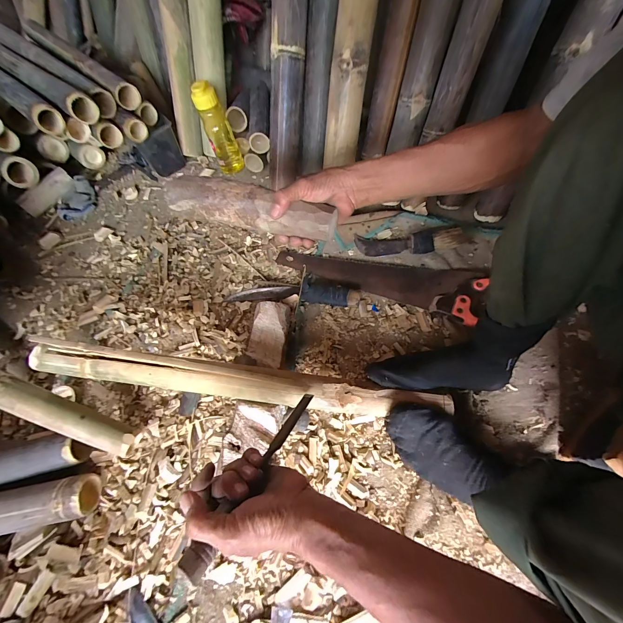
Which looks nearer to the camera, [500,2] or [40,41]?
[500,2]

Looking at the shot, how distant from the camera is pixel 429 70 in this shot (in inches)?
21.36

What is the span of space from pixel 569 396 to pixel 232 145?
97.1 cm

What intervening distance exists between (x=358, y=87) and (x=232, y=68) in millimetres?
502

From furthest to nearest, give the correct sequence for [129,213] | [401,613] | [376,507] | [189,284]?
[129,213], [189,284], [376,507], [401,613]

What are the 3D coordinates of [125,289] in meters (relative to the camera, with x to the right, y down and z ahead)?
(-0.433, -0.051, 0.662)

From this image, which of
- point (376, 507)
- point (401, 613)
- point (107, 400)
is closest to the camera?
point (401, 613)

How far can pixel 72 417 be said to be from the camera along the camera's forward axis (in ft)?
1.482

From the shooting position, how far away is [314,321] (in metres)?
0.600

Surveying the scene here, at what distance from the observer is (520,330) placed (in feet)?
1.178

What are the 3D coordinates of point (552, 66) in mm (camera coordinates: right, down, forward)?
(416, -423, 491)

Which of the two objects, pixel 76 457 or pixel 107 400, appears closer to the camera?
pixel 76 457

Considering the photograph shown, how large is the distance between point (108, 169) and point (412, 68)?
873mm

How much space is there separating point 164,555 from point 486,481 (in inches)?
18.78

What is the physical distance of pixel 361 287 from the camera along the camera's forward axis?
633 millimetres

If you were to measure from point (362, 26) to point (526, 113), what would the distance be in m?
0.344

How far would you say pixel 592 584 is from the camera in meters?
0.133

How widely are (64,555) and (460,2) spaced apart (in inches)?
43.27

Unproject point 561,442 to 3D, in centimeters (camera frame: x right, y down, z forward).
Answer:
(41.2, 21.6, 46.7)

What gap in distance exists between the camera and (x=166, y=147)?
781mm

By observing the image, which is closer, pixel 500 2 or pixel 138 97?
pixel 500 2

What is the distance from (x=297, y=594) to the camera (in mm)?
396

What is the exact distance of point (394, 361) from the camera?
504mm
